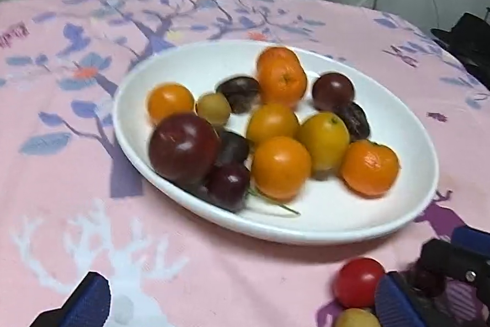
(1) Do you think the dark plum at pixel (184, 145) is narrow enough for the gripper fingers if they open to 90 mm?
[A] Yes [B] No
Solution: [A] Yes
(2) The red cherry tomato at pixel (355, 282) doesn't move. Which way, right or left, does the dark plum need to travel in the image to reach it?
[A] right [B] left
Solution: [A] right
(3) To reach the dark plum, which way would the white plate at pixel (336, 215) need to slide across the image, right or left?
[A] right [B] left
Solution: [B] left
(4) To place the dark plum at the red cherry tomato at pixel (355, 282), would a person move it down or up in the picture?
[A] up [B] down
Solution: [B] down
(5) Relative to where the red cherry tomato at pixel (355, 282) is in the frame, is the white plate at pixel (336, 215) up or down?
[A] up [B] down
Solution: [A] up
